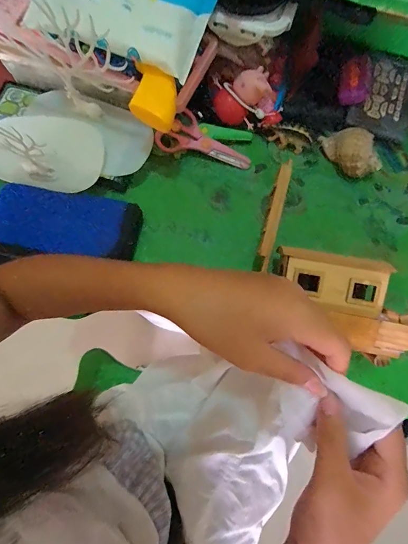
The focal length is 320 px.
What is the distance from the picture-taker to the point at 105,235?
1.245 feet

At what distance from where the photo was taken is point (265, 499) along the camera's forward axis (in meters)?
0.400

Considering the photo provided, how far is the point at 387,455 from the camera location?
202 millimetres

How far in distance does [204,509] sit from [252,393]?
149 mm

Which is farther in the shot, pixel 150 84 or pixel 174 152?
pixel 174 152

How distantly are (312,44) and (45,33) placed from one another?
0.976ft

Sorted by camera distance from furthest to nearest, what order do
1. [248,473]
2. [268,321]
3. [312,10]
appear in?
[248,473], [312,10], [268,321]

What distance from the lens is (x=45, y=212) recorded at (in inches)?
14.70

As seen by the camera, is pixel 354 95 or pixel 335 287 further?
pixel 354 95

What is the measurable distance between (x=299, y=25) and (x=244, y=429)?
1.580 feet

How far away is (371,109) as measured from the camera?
1.344ft

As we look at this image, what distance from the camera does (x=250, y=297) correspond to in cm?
20.2

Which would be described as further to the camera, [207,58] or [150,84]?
[207,58]

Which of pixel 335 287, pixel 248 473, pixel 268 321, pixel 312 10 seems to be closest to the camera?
pixel 268 321

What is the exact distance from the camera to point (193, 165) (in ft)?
1.362

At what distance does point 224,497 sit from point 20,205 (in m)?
0.424

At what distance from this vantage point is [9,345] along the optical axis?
2.720 ft

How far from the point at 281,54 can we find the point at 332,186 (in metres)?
0.173

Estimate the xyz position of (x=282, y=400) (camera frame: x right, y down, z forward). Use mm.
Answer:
(58, 94, 232)

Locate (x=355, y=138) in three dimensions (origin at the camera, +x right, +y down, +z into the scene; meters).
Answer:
(0.183, -0.161, 0.378)

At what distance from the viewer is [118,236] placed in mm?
382

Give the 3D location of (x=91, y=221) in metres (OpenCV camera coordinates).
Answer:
(-0.130, -0.059, 0.377)

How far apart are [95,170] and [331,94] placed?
0.318 metres
